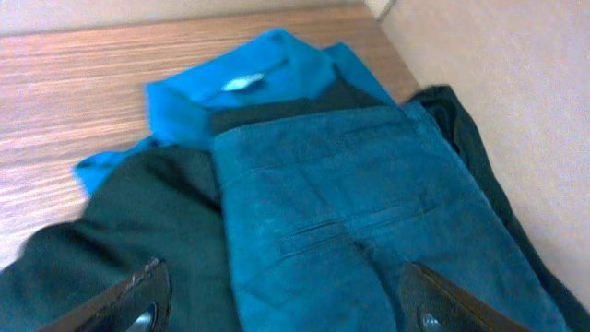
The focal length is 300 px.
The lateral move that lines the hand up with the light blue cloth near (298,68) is 0.4 centimeters to the right.
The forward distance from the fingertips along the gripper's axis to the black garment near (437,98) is 25.8 centimeters.
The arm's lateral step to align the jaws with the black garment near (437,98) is 15.8 centimeters to the right.
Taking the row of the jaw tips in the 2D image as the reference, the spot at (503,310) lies below it.
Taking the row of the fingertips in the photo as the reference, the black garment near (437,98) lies above it.
